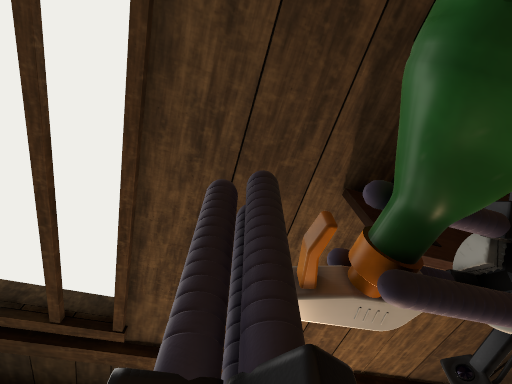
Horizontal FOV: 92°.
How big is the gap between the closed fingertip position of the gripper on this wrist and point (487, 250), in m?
0.172

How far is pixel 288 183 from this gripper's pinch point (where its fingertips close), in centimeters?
49.7

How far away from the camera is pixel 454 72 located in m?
0.080

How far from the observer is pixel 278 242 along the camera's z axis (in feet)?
0.276

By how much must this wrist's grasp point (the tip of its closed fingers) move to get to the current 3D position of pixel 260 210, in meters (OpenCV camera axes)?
(0.008, 0.007, -0.043)

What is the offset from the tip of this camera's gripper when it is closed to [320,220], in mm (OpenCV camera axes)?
(39, 15, -14)

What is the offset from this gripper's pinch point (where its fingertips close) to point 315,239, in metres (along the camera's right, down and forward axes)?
(0.036, 0.024, -0.016)

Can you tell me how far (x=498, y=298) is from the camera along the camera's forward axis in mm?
118

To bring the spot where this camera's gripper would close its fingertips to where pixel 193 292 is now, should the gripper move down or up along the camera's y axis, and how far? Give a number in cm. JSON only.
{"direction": "down", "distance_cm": 3.0}

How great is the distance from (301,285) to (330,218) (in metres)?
0.045

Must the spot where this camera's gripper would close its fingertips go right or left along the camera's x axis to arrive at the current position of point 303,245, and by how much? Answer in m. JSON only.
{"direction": "right", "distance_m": 0.032}

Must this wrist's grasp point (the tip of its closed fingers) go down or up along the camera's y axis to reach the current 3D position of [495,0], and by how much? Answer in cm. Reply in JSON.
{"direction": "up", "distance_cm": 5.5}

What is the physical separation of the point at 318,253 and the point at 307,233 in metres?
0.012

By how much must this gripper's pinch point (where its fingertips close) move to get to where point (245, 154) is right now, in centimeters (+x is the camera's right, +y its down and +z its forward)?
(-1.9, -9.0, 44.9)

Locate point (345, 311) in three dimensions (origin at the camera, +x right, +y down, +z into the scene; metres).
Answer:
(0.052, 0.070, 0.143)

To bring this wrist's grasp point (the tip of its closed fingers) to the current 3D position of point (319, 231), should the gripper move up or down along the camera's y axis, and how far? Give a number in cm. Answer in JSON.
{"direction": "down", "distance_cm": 2.0}

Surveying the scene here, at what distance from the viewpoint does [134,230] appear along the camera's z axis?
67.9 cm

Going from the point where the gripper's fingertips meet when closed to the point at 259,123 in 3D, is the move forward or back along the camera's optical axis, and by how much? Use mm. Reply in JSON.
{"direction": "forward", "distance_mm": 417}

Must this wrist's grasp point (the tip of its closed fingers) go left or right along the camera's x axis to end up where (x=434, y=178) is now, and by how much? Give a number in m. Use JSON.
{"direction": "right", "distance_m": 0.078}

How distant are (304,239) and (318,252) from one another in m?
0.011
